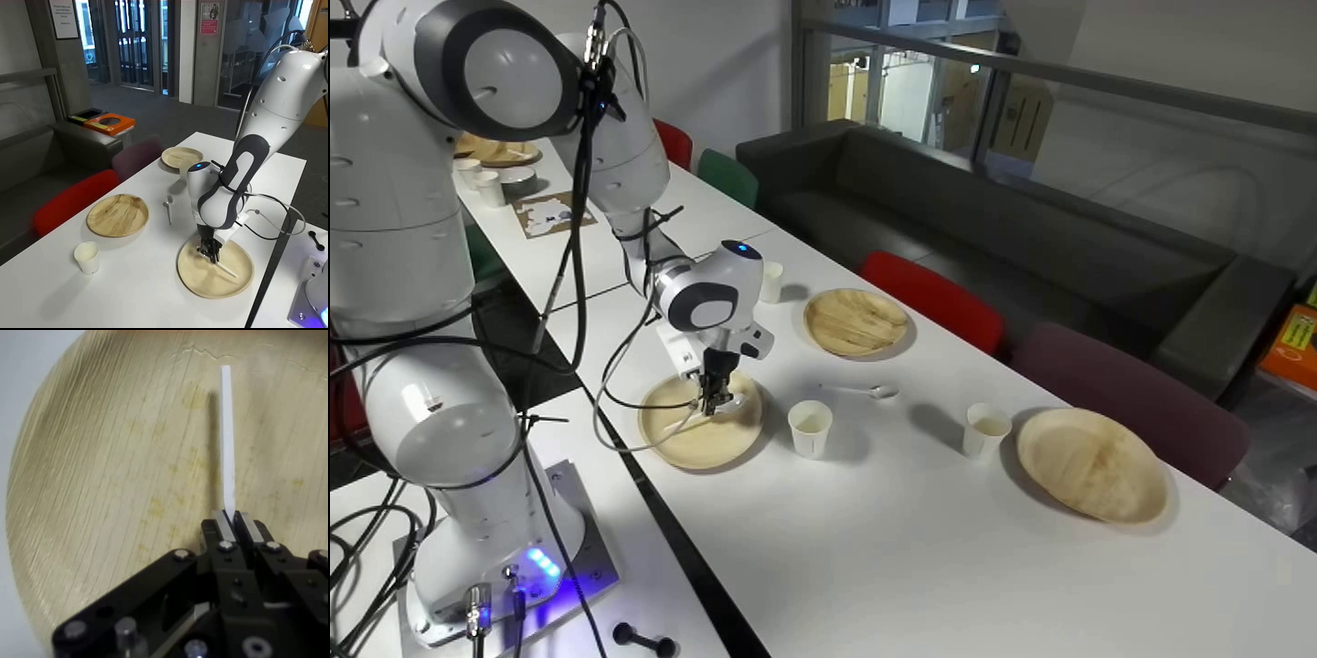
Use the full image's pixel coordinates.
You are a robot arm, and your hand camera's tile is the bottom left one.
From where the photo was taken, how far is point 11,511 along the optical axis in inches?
6.89

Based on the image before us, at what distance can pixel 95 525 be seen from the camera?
0.609ft

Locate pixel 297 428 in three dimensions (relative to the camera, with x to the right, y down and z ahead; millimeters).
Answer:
(77, -38, 179)

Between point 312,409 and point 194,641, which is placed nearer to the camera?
point 194,641

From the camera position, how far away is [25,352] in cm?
18.4

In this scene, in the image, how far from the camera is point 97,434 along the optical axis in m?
0.183

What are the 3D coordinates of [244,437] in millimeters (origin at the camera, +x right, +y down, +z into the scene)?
(47, -33, 182)

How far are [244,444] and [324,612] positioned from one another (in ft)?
0.384

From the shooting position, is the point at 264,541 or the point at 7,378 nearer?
the point at 264,541

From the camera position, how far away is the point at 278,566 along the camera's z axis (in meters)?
0.111

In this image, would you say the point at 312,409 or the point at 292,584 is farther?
the point at 312,409

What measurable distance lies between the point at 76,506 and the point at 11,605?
7.4 centimetres

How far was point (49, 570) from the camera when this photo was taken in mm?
179

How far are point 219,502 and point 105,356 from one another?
103 millimetres

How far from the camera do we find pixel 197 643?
0.247 ft

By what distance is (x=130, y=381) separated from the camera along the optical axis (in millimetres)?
177

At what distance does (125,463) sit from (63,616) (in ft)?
0.306

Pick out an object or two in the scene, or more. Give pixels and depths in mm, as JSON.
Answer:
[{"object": "round plate", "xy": [88, 480], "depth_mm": 185}]
